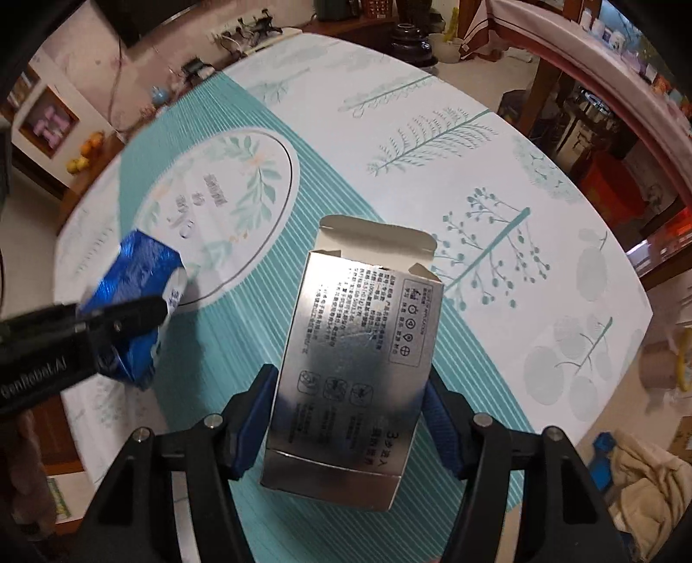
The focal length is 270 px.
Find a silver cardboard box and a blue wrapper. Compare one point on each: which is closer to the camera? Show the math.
Silver cardboard box: pixel (363, 329), depth ≈ 10.3 cm
Blue wrapper: pixel (145, 268), depth ≈ 13.2 cm
Depths: 10.3 < 13.2
Closer: silver cardboard box
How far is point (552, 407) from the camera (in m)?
0.13
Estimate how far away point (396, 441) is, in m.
0.10
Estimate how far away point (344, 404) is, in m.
0.10
